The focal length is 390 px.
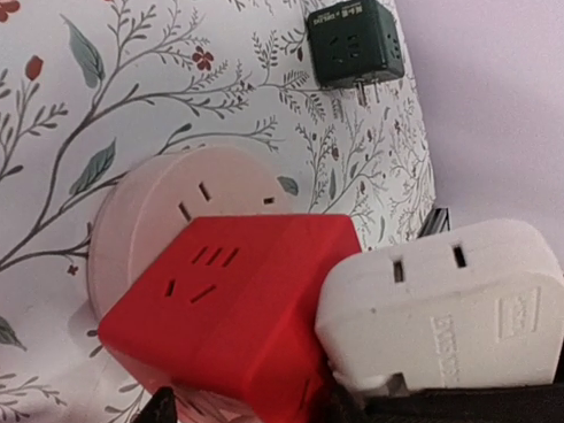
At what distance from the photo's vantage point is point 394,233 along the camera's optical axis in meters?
0.408

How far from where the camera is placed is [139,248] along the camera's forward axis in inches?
4.75

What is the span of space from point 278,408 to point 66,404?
0.296 ft

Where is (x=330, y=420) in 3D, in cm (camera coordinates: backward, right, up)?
(-8.9, 1.3, -5.2)

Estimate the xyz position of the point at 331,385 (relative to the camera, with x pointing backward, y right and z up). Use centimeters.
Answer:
(-9.7, 1.4, -4.6)

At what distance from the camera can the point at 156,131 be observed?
0.161m

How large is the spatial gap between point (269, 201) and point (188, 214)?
0.162ft

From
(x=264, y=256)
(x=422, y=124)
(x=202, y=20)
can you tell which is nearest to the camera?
(x=264, y=256)

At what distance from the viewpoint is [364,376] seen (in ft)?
0.281

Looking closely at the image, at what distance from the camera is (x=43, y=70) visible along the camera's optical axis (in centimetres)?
11.7

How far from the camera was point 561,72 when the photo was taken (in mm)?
472

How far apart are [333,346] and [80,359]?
99mm

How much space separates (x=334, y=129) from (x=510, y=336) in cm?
24.9

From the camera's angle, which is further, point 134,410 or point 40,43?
point 134,410

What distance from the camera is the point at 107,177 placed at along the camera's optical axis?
0.140 m

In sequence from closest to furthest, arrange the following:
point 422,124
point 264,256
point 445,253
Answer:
point 445,253
point 264,256
point 422,124

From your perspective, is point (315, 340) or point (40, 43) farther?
point (40, 43)

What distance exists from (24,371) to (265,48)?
216mm

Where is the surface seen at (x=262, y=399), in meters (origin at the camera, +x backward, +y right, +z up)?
(-0.078, -0.004, -0.041)

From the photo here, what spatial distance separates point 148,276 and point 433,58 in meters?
0.594

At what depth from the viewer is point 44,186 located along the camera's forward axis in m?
0.118

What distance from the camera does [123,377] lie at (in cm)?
14.0

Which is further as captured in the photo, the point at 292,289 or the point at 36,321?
the point at 36,321
